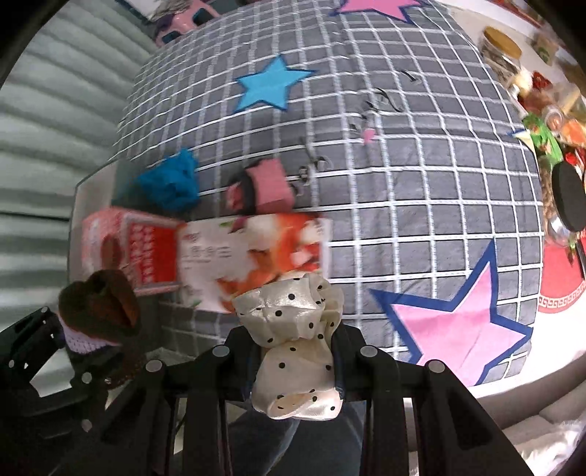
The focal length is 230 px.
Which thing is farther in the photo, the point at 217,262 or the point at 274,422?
the point at 274,422

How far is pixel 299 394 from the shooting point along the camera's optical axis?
0.074 meters

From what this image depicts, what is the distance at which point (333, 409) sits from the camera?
0.269 ft

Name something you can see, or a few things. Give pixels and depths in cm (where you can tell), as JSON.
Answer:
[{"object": "blue fuzzy scrunchie", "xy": [168, 179], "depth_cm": 25.6}, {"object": "red mat", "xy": [560, 278]}, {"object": "black band", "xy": [248, 192]}]

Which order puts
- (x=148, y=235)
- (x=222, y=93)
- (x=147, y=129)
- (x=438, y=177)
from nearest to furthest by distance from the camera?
1. (x=148, y=235)
2. (x=438, y=177)
3. (x=222, y=93)
4. (x=147, y=129)

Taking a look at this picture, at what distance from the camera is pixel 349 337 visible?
0.286 feet

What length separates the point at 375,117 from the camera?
0.738 feet

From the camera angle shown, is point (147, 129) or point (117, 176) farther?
point (147, 129)

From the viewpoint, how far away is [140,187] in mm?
258

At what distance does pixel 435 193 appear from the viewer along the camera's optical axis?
0.683 ft

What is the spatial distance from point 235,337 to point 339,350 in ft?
0.138

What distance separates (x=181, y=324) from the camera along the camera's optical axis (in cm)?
28.2

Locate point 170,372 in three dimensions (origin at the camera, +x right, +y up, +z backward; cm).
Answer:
(-4.6, -4.5, -6.5)

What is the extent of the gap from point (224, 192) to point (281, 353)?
0.245 meters

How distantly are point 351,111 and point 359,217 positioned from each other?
135mm

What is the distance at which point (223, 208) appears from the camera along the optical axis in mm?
276

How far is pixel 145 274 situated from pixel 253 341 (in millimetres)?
154

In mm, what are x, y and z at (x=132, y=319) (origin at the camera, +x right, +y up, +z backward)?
(-84, -36, -90)
